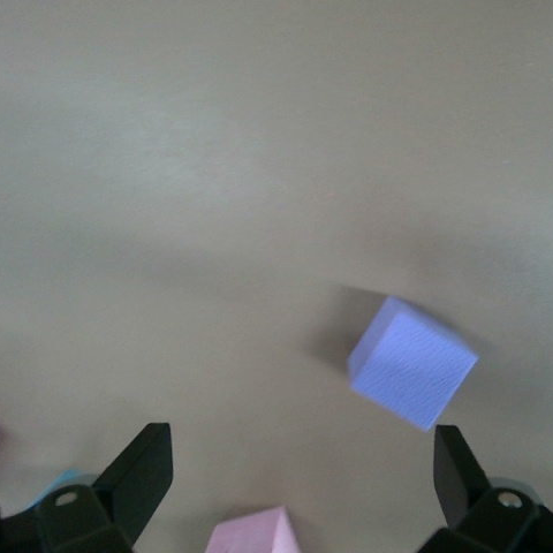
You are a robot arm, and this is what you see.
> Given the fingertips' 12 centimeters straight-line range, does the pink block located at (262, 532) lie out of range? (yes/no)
yes
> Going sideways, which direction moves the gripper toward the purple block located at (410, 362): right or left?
right
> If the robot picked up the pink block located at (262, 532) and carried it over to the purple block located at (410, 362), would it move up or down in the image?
up
